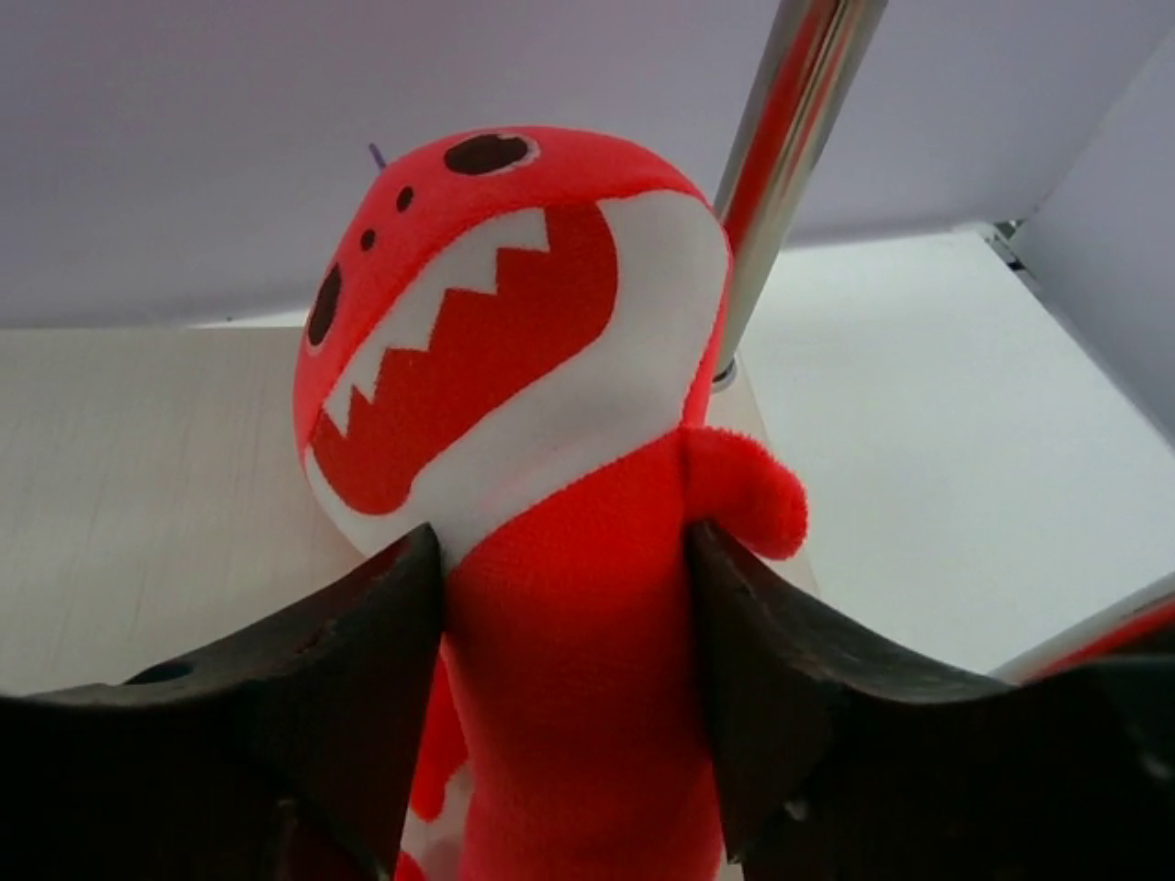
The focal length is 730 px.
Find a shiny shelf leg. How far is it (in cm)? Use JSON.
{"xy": [790, 129], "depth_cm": 19.1}
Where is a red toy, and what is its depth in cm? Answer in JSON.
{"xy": [533, 368], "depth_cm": 12.5}
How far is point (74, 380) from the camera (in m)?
0.233
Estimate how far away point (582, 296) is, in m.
0.125
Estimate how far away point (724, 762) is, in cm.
11.3
